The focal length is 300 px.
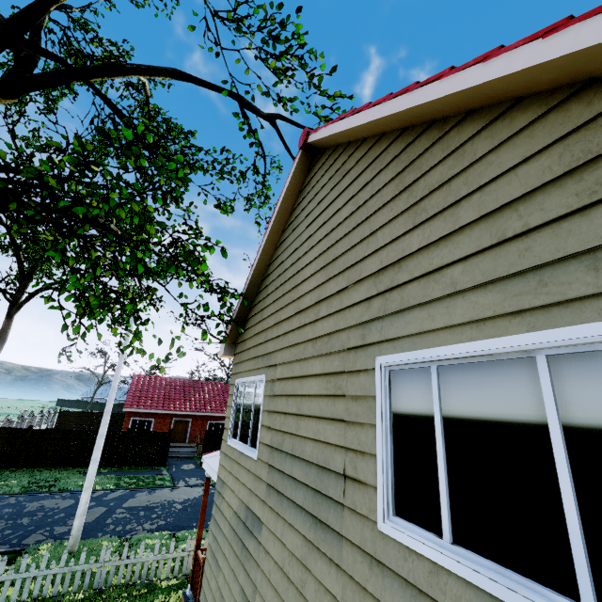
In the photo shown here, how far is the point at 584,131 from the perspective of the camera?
68.1 inches

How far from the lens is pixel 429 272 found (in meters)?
2.55

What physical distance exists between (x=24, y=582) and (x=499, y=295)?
13.3m

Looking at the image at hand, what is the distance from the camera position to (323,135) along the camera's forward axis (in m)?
4.62

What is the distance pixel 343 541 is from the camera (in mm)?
2797

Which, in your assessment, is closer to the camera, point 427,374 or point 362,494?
point 427,374

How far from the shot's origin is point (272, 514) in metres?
4.14

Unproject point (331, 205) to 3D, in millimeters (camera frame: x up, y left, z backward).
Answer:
(1422, -455, -4484)

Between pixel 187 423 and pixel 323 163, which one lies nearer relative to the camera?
pixel 323 163

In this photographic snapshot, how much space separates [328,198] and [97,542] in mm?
14205

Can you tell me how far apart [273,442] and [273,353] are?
1.46 meters

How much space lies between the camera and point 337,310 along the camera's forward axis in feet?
12.3

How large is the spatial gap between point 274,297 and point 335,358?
2.63 m

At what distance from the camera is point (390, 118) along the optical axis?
10.4ft

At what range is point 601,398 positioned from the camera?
4.84ft

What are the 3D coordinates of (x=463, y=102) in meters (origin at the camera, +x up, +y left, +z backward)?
(1.60, -1.30, -2.41)

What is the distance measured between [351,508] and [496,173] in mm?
3062

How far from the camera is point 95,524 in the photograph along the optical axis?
12508mm

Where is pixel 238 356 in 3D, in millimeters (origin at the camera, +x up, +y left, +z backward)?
(-1357, 1542, -7422)

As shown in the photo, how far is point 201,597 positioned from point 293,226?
7658 mm

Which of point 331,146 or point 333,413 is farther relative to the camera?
point 331,146

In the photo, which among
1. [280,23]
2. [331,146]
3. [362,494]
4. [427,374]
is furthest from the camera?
[280,23]

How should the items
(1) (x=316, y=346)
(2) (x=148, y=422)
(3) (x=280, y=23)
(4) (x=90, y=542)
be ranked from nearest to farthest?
(1) (x=316, y=346)
(3) (x=280, y=23)
(4) (x=90, y=542)
(2) (x=148, y=422)
